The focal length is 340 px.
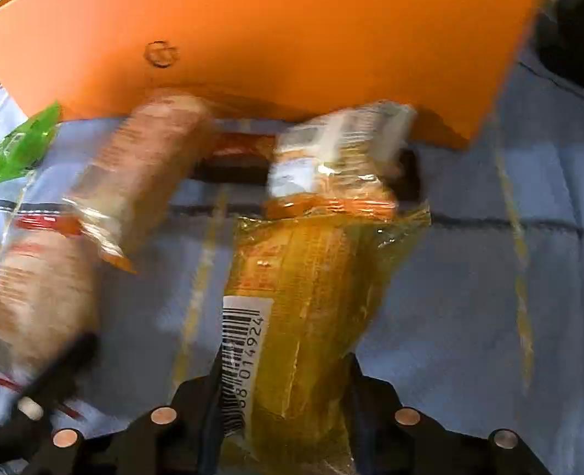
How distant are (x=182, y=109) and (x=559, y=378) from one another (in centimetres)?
22.5

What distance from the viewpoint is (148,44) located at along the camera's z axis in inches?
5.69

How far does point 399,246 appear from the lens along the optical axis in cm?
10.8

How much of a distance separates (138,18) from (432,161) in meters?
0.17

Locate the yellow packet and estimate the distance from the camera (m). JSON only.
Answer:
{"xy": [307, 322], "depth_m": 0.090}

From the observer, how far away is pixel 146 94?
179mm

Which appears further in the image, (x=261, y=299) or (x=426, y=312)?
(x=426, y=312)

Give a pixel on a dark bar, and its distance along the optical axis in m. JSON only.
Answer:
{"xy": [242, 157], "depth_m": 0.166}

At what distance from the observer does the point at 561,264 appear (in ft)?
0.47

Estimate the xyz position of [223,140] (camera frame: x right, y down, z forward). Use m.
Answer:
(-0.036, -0.051, 0.171)

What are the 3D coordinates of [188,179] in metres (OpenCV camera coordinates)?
(-0.055, -0.032, 0.174)

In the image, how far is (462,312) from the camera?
0.445ft

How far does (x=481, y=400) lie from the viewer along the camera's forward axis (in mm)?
117

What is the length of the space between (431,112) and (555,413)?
0.17 metres

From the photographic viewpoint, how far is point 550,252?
146mm

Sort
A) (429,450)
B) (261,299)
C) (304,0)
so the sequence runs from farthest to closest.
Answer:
(304,0), (261,299), (429,450)

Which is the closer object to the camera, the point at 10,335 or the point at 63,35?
the point at 10,335

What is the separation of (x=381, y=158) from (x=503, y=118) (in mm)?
132

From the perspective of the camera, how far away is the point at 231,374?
8.9 centimetres
